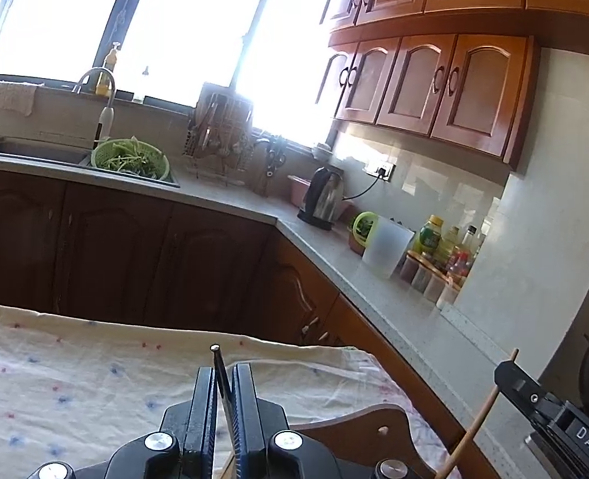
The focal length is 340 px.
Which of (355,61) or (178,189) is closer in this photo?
(178,189)

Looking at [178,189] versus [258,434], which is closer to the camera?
[258,434]

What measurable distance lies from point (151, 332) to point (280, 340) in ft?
2.203

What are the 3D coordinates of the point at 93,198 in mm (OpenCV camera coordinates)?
(-608, -144, 928)

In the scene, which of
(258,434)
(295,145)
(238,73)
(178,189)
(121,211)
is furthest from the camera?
(295,145)

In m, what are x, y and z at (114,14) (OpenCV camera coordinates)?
(-0.796, -1.173, 1.281)

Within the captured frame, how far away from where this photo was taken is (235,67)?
165.5 centimetres

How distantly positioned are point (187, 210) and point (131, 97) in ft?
2.495

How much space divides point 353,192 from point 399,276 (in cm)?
75.3

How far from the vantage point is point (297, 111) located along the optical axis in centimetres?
188.1

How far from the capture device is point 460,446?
0.183 meters

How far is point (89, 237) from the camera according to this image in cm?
96.3

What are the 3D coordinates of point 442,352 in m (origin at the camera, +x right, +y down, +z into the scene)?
(0.320, 0.219, 0.648)

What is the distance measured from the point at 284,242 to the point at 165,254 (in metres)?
0.401

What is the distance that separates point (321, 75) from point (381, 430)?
5.951 ft

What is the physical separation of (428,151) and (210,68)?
112.3cm

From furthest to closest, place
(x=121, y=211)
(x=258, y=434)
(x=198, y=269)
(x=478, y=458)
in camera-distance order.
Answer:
(x=198, y=269), (x=121, y=211), (x=478, y=458), (x=258, y=434)

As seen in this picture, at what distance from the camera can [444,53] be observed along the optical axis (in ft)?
3.251

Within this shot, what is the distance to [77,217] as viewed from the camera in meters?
0.922

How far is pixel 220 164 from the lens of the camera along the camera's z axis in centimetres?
146.7

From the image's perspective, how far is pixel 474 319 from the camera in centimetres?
83.1

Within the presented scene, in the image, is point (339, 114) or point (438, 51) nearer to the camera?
point (438, 51)

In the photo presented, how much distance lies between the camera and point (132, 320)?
44.33 inches
